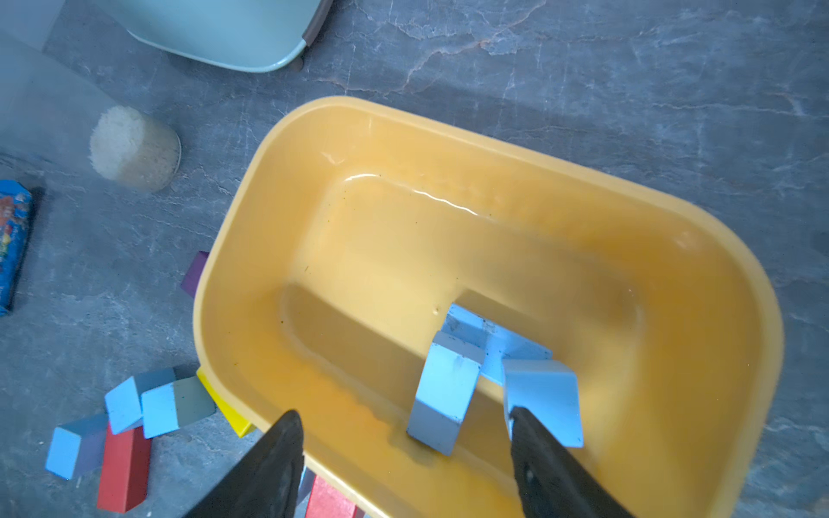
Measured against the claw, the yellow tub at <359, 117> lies left.
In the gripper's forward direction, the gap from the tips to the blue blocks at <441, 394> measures 1.9 in.
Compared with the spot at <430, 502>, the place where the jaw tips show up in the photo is higher.
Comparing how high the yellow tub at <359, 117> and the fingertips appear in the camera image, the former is higher.
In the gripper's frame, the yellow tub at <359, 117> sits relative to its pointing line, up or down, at 3.2 in up.
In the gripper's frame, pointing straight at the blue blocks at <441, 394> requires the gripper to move down.
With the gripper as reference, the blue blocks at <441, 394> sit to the right.
